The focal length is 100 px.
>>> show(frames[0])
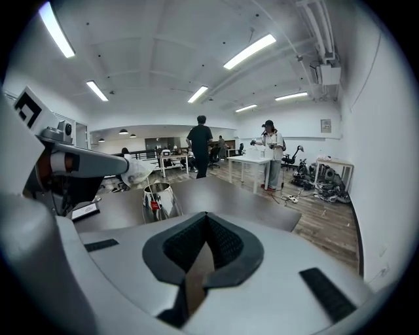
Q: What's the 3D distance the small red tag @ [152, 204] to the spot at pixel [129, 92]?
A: 5.08 m
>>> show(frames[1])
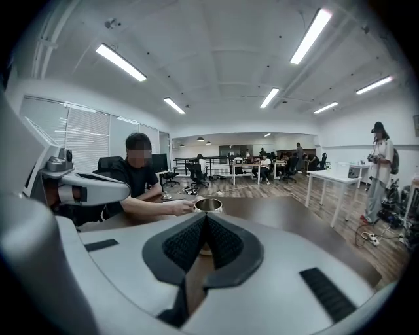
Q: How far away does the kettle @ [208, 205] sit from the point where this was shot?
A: 0.33 m
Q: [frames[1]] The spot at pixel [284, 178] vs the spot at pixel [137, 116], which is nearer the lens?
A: the spot at pixel [137, 116]
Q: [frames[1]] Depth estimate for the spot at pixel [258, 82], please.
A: 2.58 m
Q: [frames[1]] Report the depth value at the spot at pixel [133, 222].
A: 0.42 m
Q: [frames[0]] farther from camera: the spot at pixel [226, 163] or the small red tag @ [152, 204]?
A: the spot at pixel [226, 163]
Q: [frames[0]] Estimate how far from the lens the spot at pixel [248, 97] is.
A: 4.03 m
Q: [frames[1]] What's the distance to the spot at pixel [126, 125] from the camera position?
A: 2.42 m
